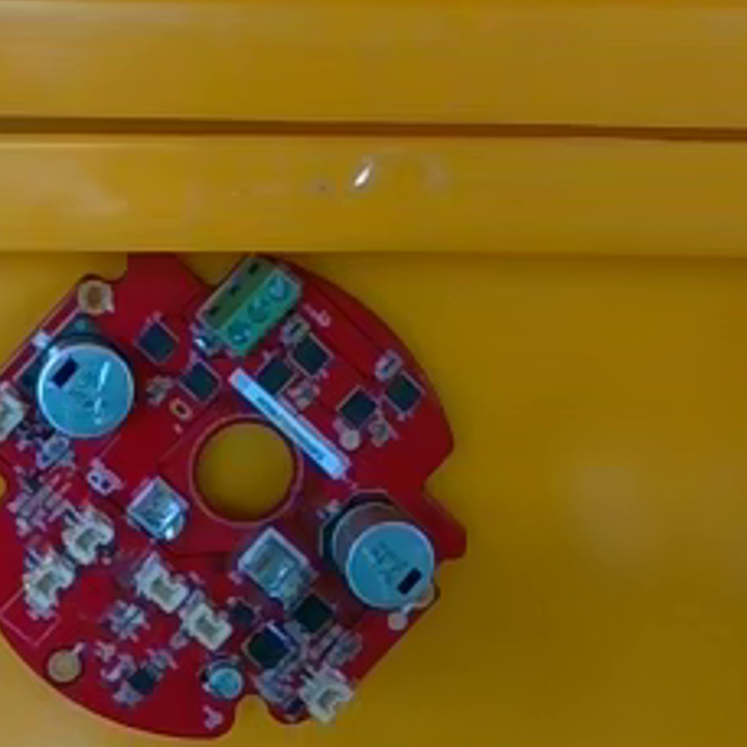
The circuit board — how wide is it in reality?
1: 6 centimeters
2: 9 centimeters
2: 9 centimeters
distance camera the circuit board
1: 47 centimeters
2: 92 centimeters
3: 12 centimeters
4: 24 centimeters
4: 24 centimeters
